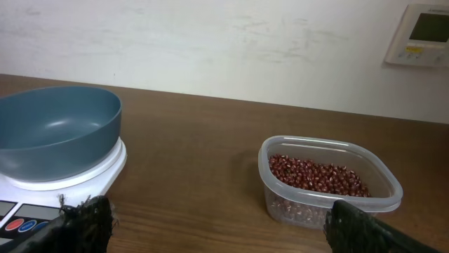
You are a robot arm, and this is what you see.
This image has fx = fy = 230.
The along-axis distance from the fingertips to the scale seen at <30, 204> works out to 12.5 cm.
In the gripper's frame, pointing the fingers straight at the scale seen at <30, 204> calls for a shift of 22.2 cm left and 11.9 cm down.
